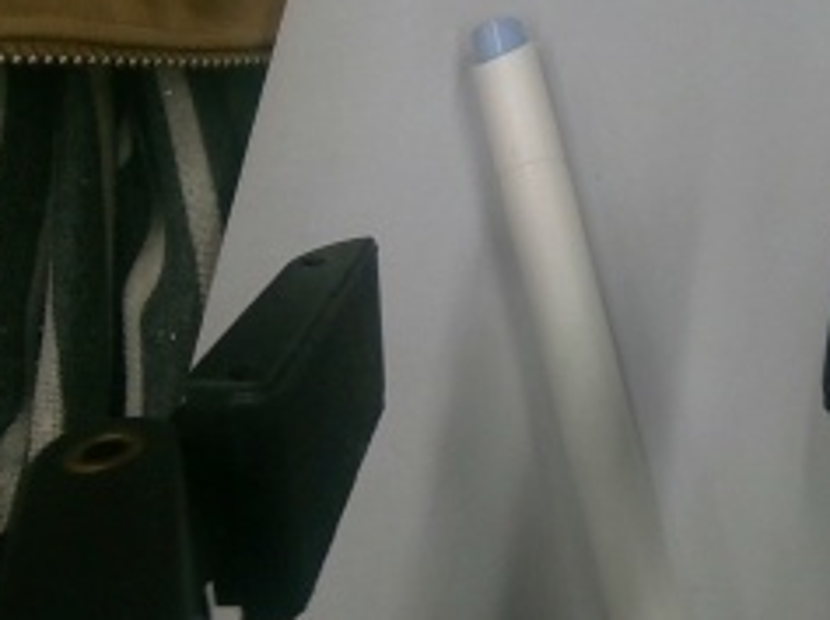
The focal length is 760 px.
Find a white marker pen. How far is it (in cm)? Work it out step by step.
Pixel: (569, 313)
Edge pixels: (543, 352), (611, 335)
Size in the image = √((611 − 543)² + (352 − 335)²) = 70 px
Real size ≈ 1.2 cm
Depth = focal length × real size / size in the image = 760 × 1.2 / 70 = 13.0 cm
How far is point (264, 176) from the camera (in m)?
0.145
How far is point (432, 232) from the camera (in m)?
0.144
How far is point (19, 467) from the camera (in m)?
0.161
